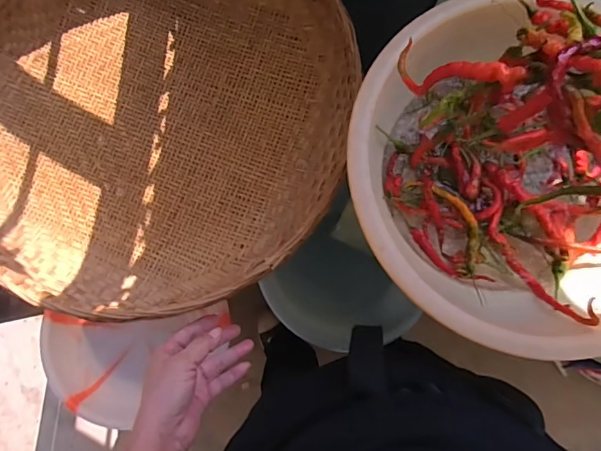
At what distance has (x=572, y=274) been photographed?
489 mm

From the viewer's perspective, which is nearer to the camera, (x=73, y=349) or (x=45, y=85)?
(x=45, y=85)

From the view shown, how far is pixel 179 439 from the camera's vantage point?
378 mm

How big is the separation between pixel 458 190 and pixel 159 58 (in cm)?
41.5

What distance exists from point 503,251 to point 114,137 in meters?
0.490

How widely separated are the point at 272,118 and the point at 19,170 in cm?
33.4

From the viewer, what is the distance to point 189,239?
1.781ft

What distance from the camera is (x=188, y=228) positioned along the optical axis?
54.7 centimetres

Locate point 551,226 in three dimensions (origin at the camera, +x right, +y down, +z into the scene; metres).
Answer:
(0.264, -0.001, 0.495)

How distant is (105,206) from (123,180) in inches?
1.60

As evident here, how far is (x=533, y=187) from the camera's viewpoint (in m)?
0.505

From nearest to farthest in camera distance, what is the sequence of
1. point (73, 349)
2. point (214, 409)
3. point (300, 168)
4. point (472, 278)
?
point (472, 278) < point (300, 168) < point (73, 349) < point (214, 409)

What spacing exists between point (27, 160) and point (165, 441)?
15.81 inches

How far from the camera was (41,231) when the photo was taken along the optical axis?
0.529 metres

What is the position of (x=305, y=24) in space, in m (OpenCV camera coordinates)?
(0.005, -0.263, 0.562)

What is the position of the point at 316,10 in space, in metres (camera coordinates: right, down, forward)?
(0.018, -0.270, 0.541)

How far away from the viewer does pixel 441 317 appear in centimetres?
40.8

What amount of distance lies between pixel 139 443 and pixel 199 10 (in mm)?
519

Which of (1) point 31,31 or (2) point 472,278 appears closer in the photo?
(2) point 472,278

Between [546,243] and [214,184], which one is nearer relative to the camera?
[546,243]

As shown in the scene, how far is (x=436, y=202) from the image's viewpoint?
0.495 metres

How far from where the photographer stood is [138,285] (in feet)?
1.691

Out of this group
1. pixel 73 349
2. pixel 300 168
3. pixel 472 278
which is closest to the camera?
pixel 472 278
